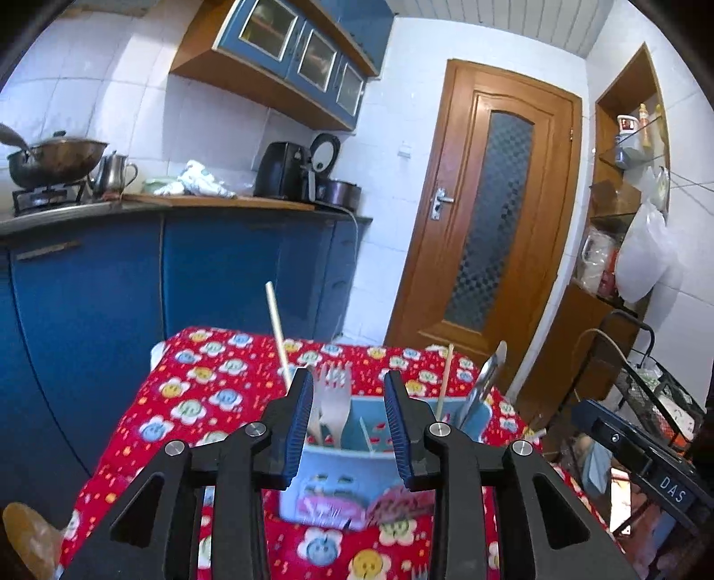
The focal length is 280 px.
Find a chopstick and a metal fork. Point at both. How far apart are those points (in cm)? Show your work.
Chopstick: at (284, 361), depth ~ 21.0 cm
Metal fork: at (335, 397), depth ~ 20.4 cm
Offset in the image plane ~ 4.9 cm
Depth offset = 21.0 - 20.4 = 0.6 cm
Total distance = sqrt(offset in the image plane**2 + depth offset**2) = sqrt(4.9**2 + 0.6**2) = 4.9 cm
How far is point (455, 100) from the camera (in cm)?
116.0
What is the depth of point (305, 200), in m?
1.180
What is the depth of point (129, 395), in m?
0.502
